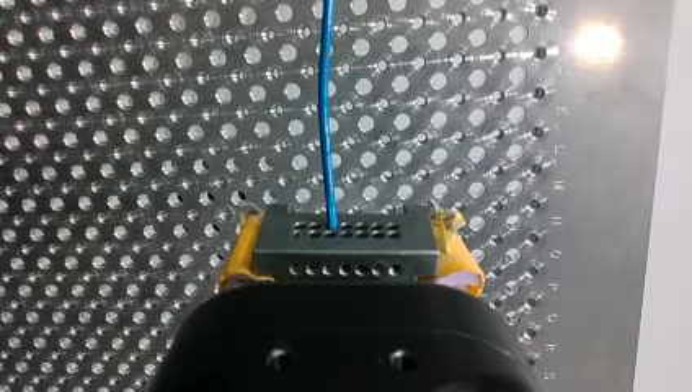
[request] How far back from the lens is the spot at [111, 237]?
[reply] In camera coordinates, the spot at [111, 237] has a depth of 316 millimetres.
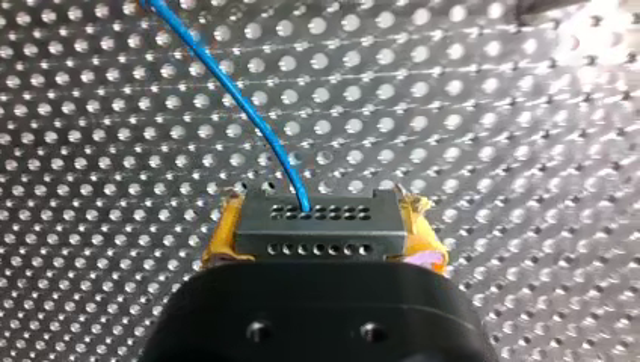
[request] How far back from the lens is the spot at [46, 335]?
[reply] In camera coordinates, the spot at [46, 335] has a depth of 385 millimetres.
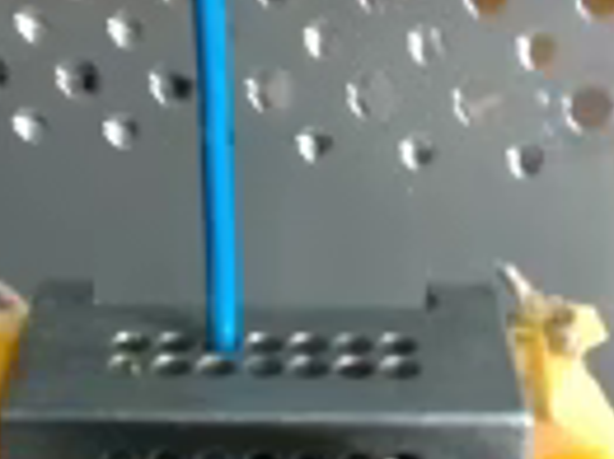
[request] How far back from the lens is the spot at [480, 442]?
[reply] In camera coordinates, the spot at [480, 442] has a depth of 111 millimetres.
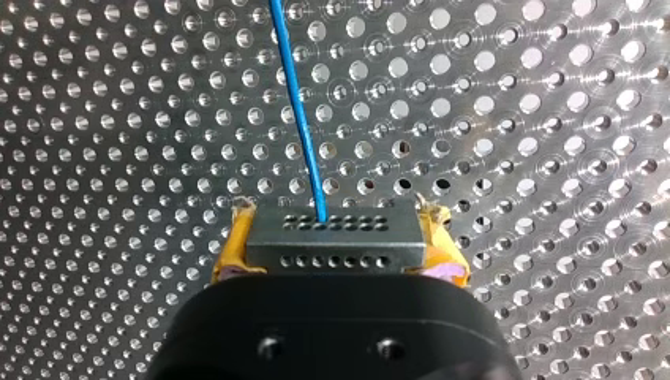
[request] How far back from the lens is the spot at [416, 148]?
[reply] In camera coordinates, the spot at [416, 148] has a depth of 241 millimetres.
